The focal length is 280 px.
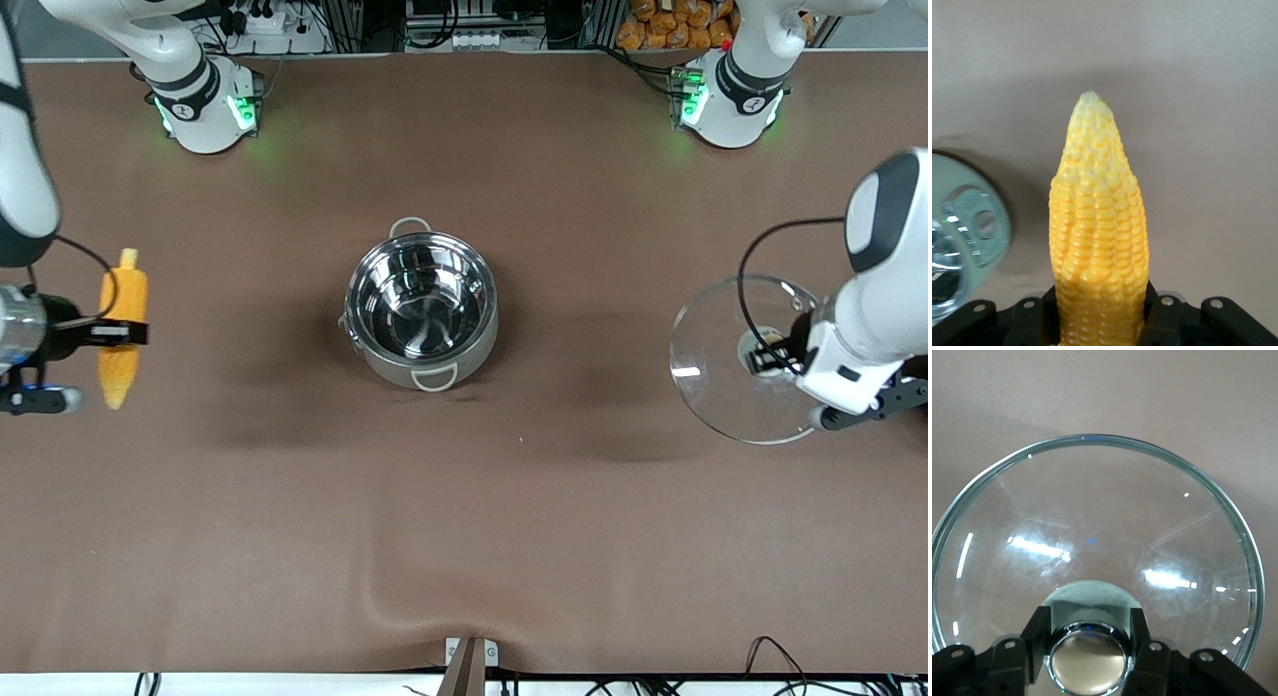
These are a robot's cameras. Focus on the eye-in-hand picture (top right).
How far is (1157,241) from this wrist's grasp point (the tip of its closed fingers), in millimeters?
327

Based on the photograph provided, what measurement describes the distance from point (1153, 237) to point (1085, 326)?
36.2 centimetres

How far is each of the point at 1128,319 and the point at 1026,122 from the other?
362mm

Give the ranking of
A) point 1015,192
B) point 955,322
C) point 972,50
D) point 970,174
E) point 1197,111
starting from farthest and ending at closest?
point 1015,192 → point 970,174 → point 972,50 → point 1197,111 → point 955,322

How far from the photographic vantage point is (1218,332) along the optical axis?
0.097 meters

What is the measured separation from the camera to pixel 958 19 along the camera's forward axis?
38.8 centimetres

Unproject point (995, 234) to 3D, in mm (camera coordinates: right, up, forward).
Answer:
(-166, -94, 434)

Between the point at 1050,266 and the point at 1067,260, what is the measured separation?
0.447m

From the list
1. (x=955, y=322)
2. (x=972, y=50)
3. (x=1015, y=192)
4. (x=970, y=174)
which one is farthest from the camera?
(x=1015, y=192)

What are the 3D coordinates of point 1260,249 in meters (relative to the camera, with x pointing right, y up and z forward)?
(0.258, -0.128, 0.443)

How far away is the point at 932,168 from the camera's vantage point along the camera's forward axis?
419 mm

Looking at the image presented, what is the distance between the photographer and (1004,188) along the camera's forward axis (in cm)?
48.7

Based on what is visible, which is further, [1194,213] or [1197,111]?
[1194,213]

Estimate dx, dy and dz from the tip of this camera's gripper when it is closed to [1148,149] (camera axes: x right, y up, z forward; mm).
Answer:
(64, 95, 247)

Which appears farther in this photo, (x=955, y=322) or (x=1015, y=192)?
(x=1015, y=192)

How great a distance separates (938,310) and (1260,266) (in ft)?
1.732

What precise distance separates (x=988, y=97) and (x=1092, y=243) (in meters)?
0.378

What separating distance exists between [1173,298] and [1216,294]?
17.95 inches

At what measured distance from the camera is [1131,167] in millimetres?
428

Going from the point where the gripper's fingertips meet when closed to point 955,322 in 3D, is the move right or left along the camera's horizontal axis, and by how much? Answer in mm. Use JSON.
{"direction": "left", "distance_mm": 58}

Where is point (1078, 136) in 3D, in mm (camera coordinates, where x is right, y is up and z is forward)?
(-11, 15, 118)

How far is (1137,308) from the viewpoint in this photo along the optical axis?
0.125 m

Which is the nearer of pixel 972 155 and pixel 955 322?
pixel 955 322

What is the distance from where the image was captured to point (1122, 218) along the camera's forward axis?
0.392ft

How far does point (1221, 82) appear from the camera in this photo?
1.163 ft

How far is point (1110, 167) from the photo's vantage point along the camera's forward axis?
4.60 inches

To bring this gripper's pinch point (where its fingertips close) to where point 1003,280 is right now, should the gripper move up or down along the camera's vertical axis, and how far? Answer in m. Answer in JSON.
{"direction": "down", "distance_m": 0.161}
